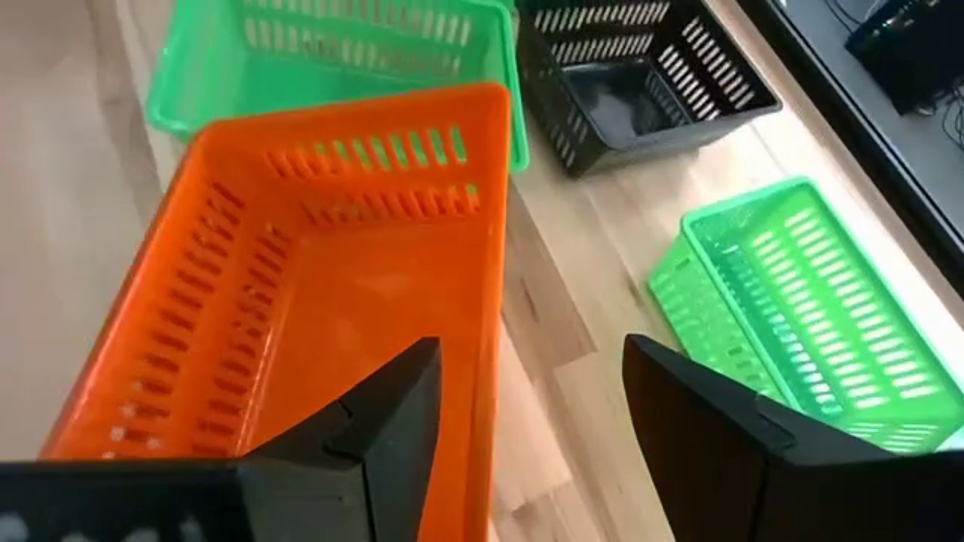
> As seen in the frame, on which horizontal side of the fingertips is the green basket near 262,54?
left
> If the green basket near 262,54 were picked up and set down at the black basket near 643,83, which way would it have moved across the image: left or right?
right
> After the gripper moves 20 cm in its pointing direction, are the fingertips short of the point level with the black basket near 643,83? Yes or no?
Yes
